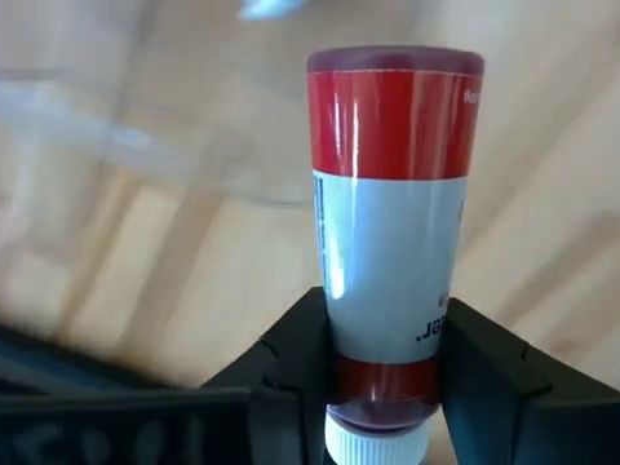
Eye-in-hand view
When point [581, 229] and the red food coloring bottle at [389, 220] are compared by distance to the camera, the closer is the red food coloring bottle at [389, 220].
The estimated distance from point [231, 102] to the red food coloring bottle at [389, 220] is 8 inches.
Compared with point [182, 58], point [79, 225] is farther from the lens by 2 inches.
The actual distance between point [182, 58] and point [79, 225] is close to 5 inches.
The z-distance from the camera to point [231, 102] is 10 inches.
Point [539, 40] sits 9 inches from the camera.
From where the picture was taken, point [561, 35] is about 9 inches away.
